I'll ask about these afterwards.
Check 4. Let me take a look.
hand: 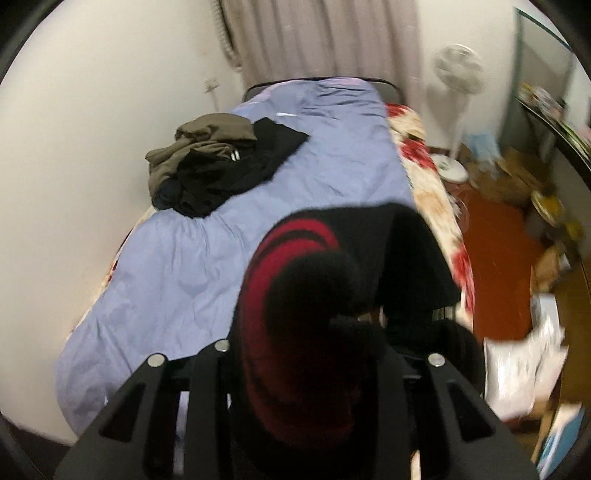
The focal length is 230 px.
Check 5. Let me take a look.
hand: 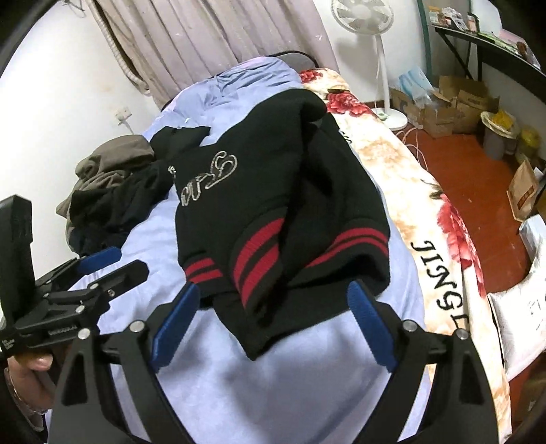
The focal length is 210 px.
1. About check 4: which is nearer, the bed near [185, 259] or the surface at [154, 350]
surface at [154, 350]
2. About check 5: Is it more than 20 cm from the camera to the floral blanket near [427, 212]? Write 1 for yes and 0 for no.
1
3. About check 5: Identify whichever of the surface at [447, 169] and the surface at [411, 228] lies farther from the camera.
surface at [447, 169]
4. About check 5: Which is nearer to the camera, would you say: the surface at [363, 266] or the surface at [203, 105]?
surface at [363, 266]
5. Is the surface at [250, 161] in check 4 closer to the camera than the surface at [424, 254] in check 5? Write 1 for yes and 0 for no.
0
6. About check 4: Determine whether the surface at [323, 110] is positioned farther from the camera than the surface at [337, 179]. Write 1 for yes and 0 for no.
1
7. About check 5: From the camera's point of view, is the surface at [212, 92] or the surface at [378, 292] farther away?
surface at [212, 92]
